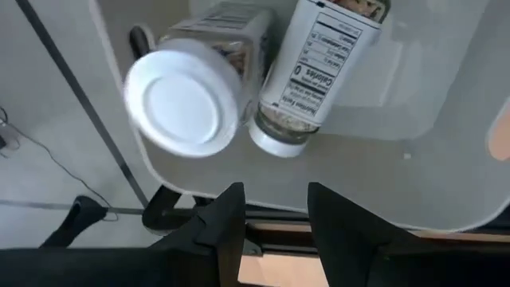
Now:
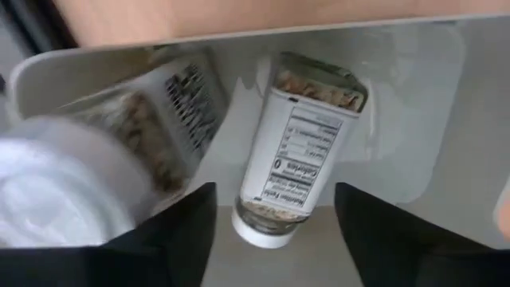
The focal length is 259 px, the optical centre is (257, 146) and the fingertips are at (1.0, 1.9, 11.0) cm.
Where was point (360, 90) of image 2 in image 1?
[383, 1]
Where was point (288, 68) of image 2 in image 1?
out of view
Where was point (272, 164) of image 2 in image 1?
[293, 70]
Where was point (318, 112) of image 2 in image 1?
[341, 19]
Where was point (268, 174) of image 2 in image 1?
[287, 79]
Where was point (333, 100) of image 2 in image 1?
[358, 9]
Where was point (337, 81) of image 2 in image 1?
out of view
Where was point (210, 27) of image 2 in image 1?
out of view
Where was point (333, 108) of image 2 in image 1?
[356, 16]
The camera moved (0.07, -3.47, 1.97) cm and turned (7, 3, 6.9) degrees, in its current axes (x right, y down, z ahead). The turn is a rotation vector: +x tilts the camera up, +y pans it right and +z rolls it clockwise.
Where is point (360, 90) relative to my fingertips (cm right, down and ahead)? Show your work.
Same point in image 1: (383, 1)
Lens distortion: small
With the camera's turn undone = (383, 1) rotated by (-7, -3, -6.9) degrees = (345, 31)
Shift in y = 31 - 90 = -59 px
Pixels from centre = 31 - 146 = -115 px
Depth = (focal length × move down - pixels from centre × move ahead) / shift = (259 × (-3.47) - (-115) × 1.97) / (-59) = (-898.73 - (-226.55)) / (-59) = -672.18 / (-59) = 11.4 cm
Right of the camera = (x - centre x) × depth / focal length = (360 - 257) × 11.4 / 259 = 4.5 cm
Down from the camera = (y - centre y) × depth / focal length = (90 - 146) × 11.4 / 259 = -2.5 cm
Offset = (right, down, depth) - fingertips = (4.5, -2.5, 11.4) - (1.0, 1.9, 11.0) = (3.5, -4.4, 0.4) cm
Between the fingers? no
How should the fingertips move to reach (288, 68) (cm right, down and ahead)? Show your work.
Same point in image 1: out of view, so can't triangulate
Estimated depth ≈ 11.0 cm
Right of the camera = (x - centre x) × depth / focal length = (288 - 257) × 11.0 / 259 = 1.3 cm
Down from the camera = (y - centre y) × depth / focal length = (68 - 146) × 11.0 / 259 = -3.3 cm
Offset = (right, down, depth) - fingertips = (1.3, -3.3, 11.0) - (1.0, 1.9, 11.0) = (0.3, -5.2, 0.0) cm
Between the fingers? no
